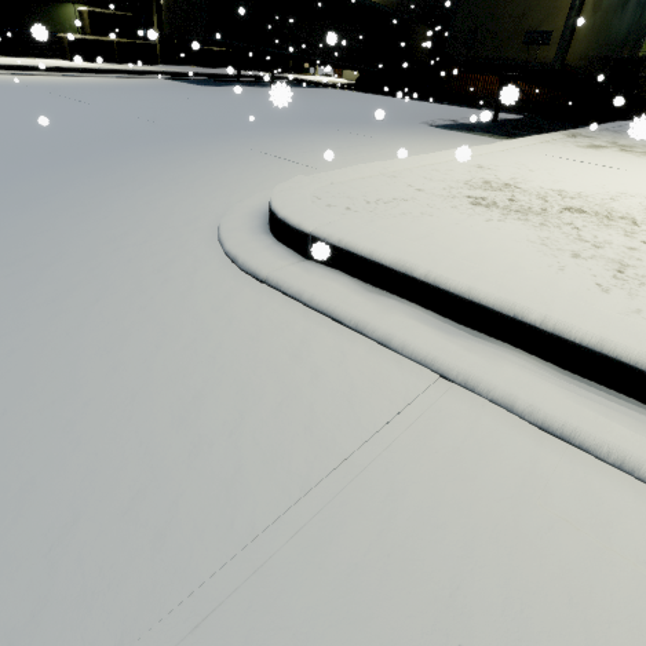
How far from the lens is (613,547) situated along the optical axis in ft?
4.67

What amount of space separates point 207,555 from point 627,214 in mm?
4369

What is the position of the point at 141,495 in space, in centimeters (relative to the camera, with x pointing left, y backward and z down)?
(59, -146, 56)

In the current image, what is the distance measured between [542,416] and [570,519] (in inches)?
17.4

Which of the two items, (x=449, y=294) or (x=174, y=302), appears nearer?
(x=449, y=294)

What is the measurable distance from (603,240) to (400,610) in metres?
3.09

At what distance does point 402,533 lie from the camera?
142cm

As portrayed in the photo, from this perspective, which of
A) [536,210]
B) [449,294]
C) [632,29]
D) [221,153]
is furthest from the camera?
[632,29]

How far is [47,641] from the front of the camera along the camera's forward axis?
111 cm

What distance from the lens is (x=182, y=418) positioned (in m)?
1.77

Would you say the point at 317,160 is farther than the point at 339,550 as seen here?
Yes

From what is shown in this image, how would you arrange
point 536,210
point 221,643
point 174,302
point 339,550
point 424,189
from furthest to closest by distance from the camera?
point 424,189 > point 536,210 > point 174,302 > point 339,550 > point 221,643

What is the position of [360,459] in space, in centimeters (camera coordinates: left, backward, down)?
(-14, -167, 51)

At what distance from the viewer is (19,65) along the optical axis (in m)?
14.1

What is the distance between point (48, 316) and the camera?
232 cm

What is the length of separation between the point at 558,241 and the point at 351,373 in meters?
2.07

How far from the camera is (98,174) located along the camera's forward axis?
470 cm

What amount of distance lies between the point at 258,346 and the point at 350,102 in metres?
14.7

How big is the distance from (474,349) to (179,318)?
61.2 inches

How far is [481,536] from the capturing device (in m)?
1.42

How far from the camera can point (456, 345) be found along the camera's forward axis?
2234mm

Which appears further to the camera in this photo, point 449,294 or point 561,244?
point 561,244

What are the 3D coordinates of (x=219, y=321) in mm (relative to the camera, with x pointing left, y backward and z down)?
(560, -2402, -12)
